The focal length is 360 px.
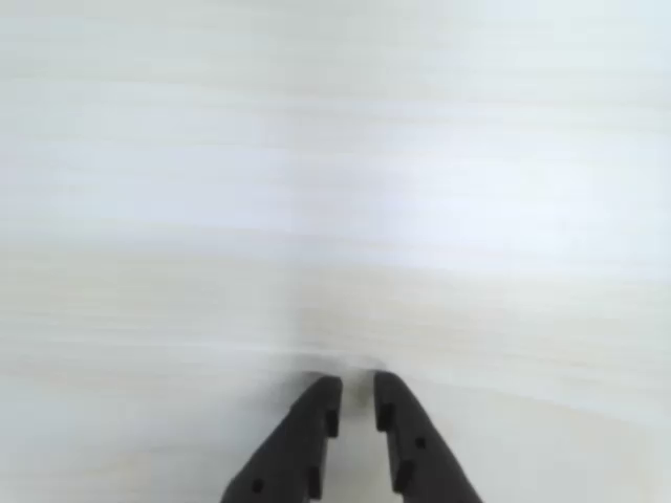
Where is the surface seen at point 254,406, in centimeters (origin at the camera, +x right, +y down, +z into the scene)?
(-1.7, 4.2, 11.6)

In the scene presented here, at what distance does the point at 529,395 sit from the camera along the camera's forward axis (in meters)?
0.11

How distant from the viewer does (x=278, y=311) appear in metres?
0.12

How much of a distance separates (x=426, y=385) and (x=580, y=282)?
0.182 ft

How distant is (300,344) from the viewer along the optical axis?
11.5cm

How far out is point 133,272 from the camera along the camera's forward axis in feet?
0.39

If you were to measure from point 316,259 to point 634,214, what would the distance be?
9.7cm

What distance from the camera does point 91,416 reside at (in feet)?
0.39

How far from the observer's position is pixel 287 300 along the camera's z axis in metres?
0.12

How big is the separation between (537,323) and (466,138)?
0.197 feet

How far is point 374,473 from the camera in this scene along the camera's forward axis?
0.12m

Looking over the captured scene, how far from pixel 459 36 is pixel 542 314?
0.09 m

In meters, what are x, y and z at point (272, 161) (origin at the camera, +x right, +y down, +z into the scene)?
(-0.011, -0.036, 0.116)

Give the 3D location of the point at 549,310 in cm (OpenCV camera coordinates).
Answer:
(7.4, 1.1, 11.0)

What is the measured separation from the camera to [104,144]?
0.12m

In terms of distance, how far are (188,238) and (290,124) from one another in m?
0.05

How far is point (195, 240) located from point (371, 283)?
58 mm

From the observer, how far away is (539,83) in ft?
0.36
